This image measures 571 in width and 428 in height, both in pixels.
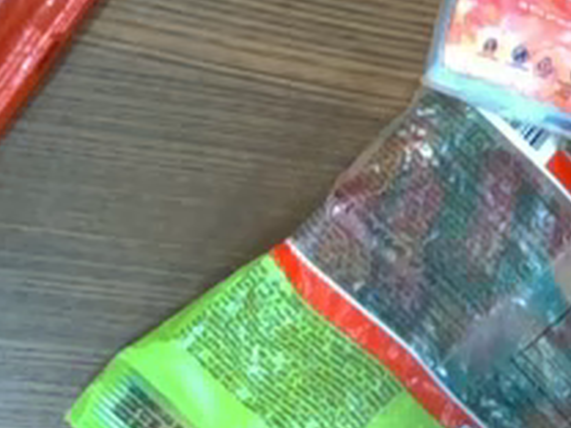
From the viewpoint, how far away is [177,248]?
0.911ft

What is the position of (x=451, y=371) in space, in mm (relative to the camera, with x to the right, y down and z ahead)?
(49, 46, 265)

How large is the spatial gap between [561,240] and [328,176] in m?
0.072

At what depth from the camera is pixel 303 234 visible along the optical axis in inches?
10.19

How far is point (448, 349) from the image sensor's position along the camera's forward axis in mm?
264

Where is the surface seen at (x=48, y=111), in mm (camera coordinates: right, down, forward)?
(-69, -31, 268)

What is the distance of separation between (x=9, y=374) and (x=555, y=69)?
0.185 m

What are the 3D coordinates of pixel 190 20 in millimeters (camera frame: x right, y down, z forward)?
(-27, -57, 263)

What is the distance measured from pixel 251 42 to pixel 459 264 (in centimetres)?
9.0

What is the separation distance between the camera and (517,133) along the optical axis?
245 millimetres

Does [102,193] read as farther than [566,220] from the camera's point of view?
Yes

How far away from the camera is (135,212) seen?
0.275 m

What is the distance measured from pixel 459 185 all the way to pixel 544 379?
0.214ft

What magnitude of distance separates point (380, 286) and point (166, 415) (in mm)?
74

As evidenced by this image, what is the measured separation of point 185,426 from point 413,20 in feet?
0.453

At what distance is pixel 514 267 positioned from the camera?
0.257 m

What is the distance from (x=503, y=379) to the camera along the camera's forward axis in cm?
26.5

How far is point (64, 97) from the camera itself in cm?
26.8

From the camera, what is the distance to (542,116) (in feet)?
0.764
